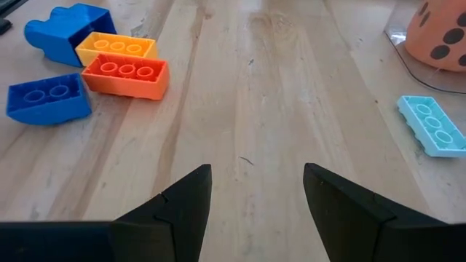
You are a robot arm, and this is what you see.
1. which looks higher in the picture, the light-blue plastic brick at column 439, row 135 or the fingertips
The light-blue plastic brick at column 439, row 135.
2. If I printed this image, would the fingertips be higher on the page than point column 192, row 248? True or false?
True.
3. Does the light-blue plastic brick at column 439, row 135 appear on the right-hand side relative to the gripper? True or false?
True.
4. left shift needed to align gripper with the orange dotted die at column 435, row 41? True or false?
False.
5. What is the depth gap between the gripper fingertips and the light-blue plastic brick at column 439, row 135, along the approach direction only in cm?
9.3 centimeters.
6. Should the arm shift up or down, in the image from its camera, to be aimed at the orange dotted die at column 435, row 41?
Up.
